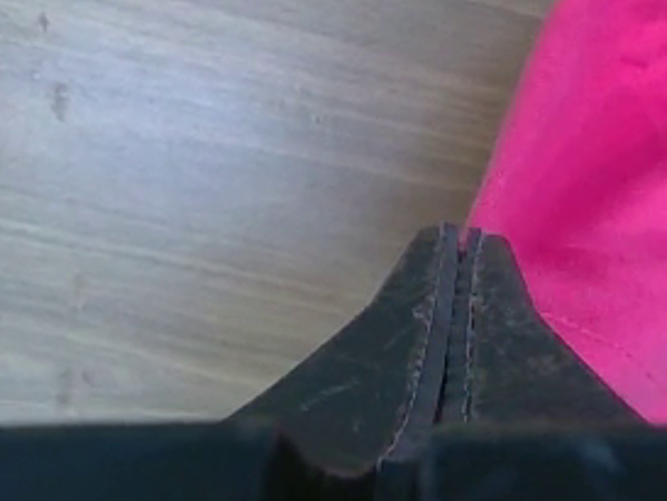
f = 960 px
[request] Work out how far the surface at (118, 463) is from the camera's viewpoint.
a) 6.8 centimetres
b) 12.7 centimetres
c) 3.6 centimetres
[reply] c)
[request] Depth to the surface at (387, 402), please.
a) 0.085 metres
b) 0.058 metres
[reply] a)
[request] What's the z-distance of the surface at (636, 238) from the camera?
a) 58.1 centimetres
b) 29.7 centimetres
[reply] b)
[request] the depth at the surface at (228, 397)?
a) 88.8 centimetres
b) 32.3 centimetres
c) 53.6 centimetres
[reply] b)
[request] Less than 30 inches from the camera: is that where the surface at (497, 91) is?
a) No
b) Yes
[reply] b)
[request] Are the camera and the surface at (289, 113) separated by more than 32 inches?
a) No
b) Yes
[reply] a)
